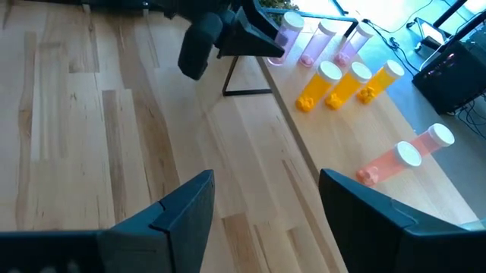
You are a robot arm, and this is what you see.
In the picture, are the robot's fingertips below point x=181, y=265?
Nope.
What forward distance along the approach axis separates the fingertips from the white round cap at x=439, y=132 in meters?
0.155 meters ahead.
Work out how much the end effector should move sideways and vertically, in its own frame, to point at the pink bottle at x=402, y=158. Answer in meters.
The in-plane displacement from the gripper axis to the pink bottle at x=402, y=158 amounts to 0.137 meters to the right and 0.046 meters down.
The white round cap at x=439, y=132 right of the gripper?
Yep
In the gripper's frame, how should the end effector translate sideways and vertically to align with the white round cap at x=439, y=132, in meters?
Move the gripper 0.197 meters to the right and 0.033 meters down.
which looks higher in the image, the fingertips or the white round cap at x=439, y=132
In the image, the white round cap at x=439, y=132 appears higher than the fingertips.
